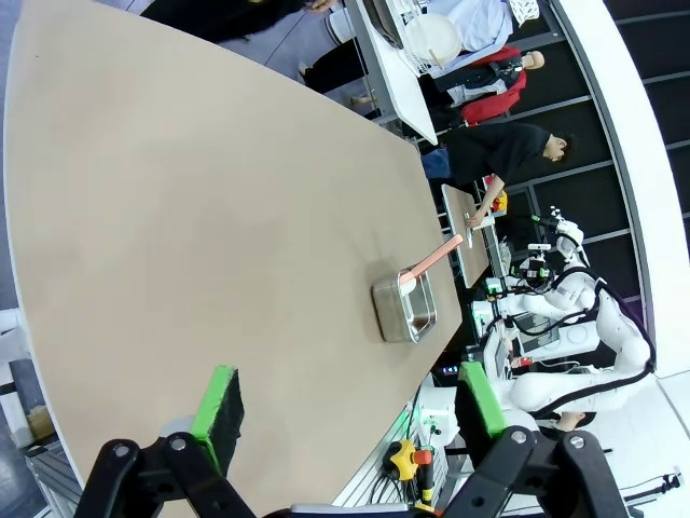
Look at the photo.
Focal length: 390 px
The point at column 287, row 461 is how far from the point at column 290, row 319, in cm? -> 16.2 centimetres
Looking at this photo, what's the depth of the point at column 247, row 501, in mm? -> 319 millimetres
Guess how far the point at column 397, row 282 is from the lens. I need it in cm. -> 62.8 centimetres
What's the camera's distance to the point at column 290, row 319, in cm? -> 45.2 centimetres
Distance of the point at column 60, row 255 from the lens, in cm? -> 22.8 centimetres
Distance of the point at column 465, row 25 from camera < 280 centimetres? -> Yes
